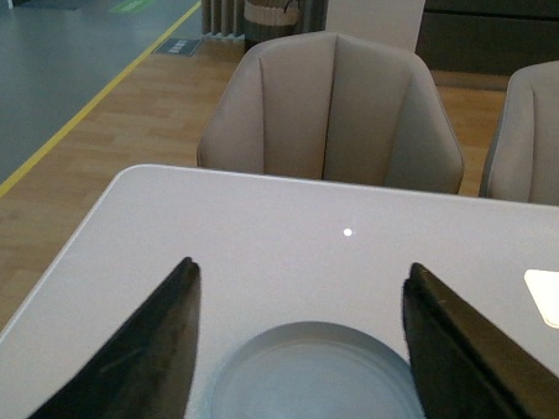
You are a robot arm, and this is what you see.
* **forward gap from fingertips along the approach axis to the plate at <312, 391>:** 8.6 in
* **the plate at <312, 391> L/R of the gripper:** right
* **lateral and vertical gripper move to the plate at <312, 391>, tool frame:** 1.8 in to the right / 13.3 in down
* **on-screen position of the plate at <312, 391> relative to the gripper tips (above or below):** below
